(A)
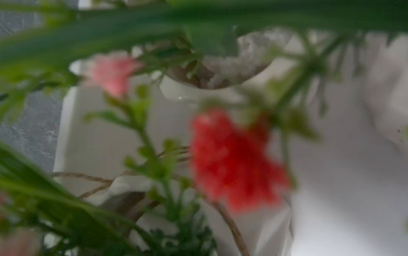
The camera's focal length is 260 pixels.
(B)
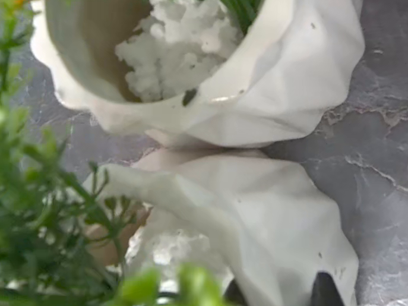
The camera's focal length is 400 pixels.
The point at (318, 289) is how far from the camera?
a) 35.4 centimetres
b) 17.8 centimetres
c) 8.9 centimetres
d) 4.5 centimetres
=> c) 8.9 centimetres
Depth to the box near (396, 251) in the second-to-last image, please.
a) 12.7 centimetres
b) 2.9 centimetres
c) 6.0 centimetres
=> a) 12.7 centimetres
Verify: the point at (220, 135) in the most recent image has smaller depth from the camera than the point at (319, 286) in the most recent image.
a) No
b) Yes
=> a) No
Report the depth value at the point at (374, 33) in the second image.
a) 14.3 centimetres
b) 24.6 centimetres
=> a) 14.3 centimetres
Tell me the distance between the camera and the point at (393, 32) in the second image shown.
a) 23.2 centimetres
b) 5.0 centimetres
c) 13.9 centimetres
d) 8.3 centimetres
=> c) 13.9 centimetres
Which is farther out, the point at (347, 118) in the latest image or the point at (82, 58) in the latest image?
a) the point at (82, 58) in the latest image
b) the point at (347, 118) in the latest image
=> b) the point at (347, 118) in the latest image
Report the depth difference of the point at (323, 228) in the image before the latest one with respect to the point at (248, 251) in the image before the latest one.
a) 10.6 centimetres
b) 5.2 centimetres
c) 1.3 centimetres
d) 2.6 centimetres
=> b) 5.2 centimetres
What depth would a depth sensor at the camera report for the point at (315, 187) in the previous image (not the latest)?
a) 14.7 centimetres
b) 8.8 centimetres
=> a) 14.7 centimetres
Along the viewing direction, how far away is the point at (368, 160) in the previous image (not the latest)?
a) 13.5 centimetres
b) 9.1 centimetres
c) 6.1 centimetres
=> a) 13.5 centimetres
